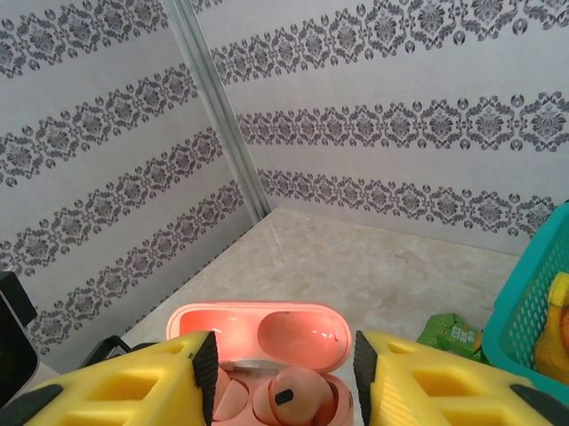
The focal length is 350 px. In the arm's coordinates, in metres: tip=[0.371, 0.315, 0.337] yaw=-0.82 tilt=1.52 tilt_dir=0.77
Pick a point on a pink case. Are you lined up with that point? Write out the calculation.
Pink case: at (305, 335)
Where the gripper would land if lowered straight down: below the picture
Gap right in the picture ≈ 0.002 m
Gap up in the picture ≈ 0.016 m
Picture right, in the arm's axes = (cos(yaw), sin(yaw)) = (cos(-0.82), sin(-0.82)) = (0.682, -0.731)
Picture up, in the arm's axes = (-sin(yaw), cos(yaw)) = (0.731, 0.682)
Move = gap right × picture right + gap up × picture up = 0.002 × (0.682, -0.731) + 0.016 × (0.731, 0.682) = (0.013, 0.009) m
Target = tip + move = (0.371, 0.315) + (0.013, 0.009) = (0.384, 0.324) m
Length of the move = √(0.013² + 0.009²) = 0.016 m
Lined up (within 0.02 m)? 0.016 < 0.02, so yes
